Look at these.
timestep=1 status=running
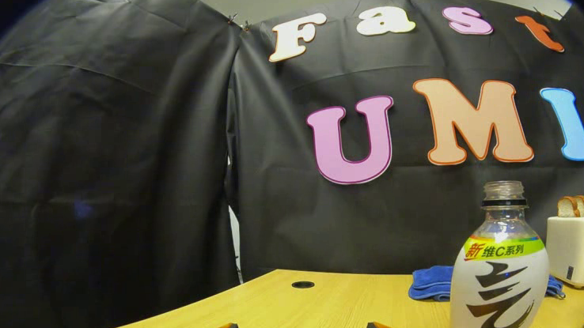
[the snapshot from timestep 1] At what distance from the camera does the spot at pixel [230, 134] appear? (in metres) 0.957
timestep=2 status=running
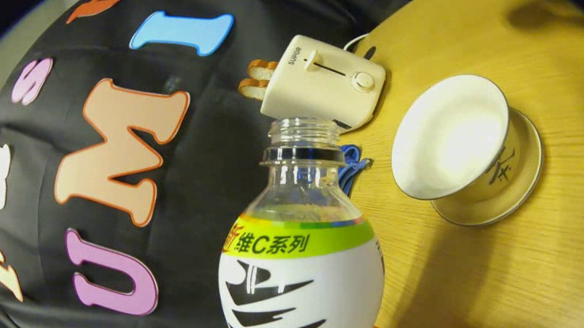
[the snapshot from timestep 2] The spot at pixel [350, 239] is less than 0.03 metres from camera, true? Nope.
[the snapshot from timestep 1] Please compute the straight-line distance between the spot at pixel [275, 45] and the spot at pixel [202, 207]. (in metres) 0.899
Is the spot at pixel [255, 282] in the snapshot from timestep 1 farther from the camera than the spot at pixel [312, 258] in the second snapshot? Yep.
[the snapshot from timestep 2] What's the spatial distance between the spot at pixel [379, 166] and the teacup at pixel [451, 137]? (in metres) 0.161
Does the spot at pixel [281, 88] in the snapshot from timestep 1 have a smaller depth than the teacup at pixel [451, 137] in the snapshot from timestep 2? Nope.
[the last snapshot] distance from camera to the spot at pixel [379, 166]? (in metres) 0.309
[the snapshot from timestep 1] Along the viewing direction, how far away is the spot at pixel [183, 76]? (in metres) 0.841
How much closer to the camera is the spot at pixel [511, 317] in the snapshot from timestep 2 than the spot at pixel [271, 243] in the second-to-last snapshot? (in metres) 0.730
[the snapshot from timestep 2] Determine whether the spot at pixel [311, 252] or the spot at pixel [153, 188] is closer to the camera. spot at pixel [311, 252]
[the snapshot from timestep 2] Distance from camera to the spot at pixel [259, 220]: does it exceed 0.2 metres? Nope.
